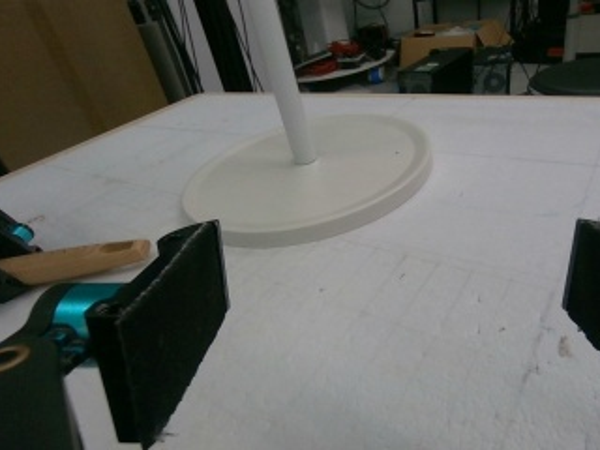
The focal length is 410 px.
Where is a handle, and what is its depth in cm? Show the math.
Pixel: (77, 261)
Opposite edges: (8, 274), (148, 250)
Size in the image = sqrt((148 - 8)**2 + (274 - 250)**2) = 142 px
Actual size ~ 9.0 cm
Depth = focal length * actual size / size in the image = 410 * 9.0 / 142 = 26.0 cm
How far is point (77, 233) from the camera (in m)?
0.330
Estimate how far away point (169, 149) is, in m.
0.470
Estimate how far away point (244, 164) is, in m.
0.361
